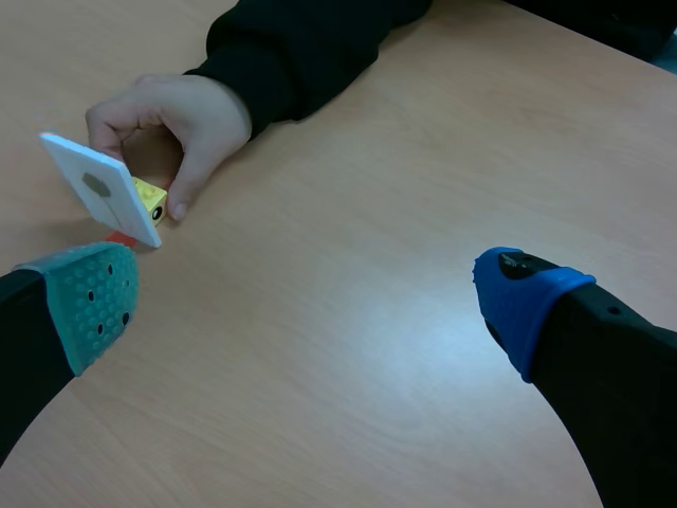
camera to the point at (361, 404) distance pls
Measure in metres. About 0.284 metres.
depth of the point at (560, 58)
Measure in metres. About 0.492 metres.
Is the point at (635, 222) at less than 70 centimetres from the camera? Yes.
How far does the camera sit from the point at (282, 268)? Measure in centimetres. About 32.2 centimetres.
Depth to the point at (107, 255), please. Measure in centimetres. About 9.7 centimetres.
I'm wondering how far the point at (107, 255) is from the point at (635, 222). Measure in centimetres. About 44.4 centimetres.
